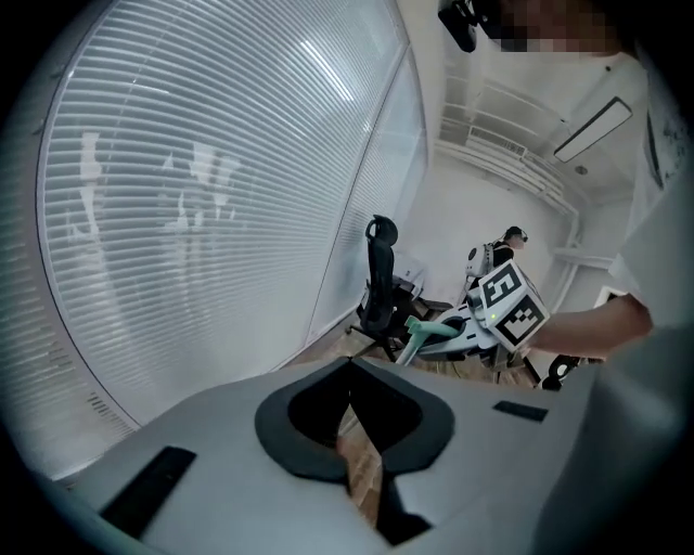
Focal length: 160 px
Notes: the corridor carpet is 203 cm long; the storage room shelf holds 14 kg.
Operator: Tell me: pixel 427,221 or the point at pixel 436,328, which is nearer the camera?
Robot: the point at pixel 436,328
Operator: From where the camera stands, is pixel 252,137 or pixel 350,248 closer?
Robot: The closer one is pixel 252,137.
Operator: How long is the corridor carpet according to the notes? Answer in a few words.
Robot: 203 cm
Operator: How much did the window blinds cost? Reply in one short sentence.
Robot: I can't tell the price of the blinds from a photo.
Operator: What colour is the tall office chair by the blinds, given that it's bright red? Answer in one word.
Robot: Black
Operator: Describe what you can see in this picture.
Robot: A fisheye view past a grey and black gripper shows a room with large window blinds, an office chair, a person in the background, and an arm close by next to a device covered in black-and-white square markers.
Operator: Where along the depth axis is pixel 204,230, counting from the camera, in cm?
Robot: Maybe 34 cm.
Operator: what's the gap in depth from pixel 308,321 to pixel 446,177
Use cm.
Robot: 137 cm.
